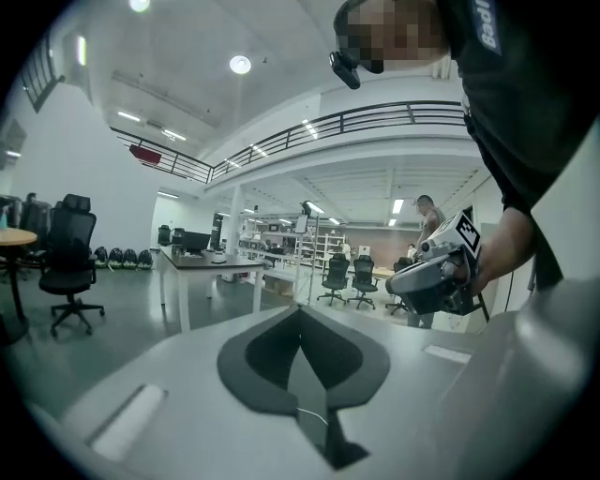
From the camera, how far is the point at (x=262, y=301)? Answer in metres. Just the number.
2.03
What's the camera's distance to the point at (x=200, y=194)? Answer in metres. Just the number.
4.34
Which object has the greater depth, the point at (x=263, y=168) or the point at (x=412, y=287)?
point at (x=263, y=168)
Straight-line distance, the point at (x=363, y=186) to the point at (x=234, y=277)? Answer in metres. Just the number.
3.48
Compare the depth of the point at (x=363, y=186) and the point at (x=204, y=256). Which is farther?
point at (x=363, y=186)
Is the point at (x=234, y=277) out past 5 metres from the camera?
no
how far between the point at (x=204, y=256) and the point at (x=200, y=194)
Answer in metres. Just the number.
4.45
